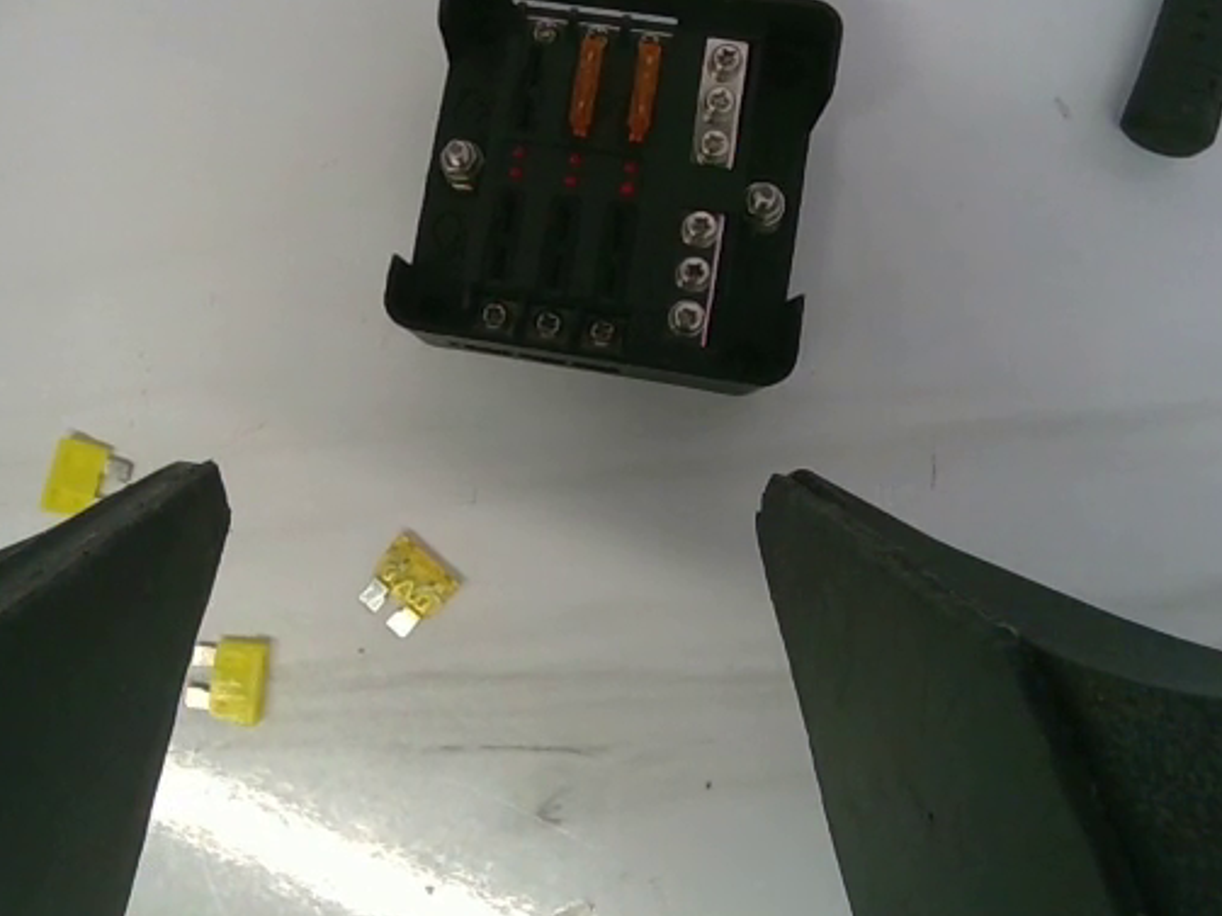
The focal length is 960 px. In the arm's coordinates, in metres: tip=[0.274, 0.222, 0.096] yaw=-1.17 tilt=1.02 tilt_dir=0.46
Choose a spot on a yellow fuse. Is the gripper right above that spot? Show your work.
Yellow fuse: at (241, 659)
Going straight down, the gripper lands at: (520, 495)
Offset right in the picture ≈ -0.069 m
Offset up in the picture ≈ -0.039 m
Picture right, in the arm's axes = (cos(yaw), sin(yaw)) = (cos(-1.17), sin(-1.17)) = (0.390, -0.921)
Picture up, in the arm's axes = (-sin(yaw), cos(yaw)) = (0.921, 0.390)
Move = offset right × picture right + offset up × picture up = -0.069 × (0.390, -0.921) + (-0.039) × (0.921, 0.390) = (-0.063, 0.048) m
Target = tip + move = (0.274, 0.222) + (-0.063, 0.048) = (0.211, 0.270) m
Length of the move = √((-0.063)² + 0.048²) = 0.079 m
Lined up (within 0.02 m)? 0.079 ≥ 0.02, so no
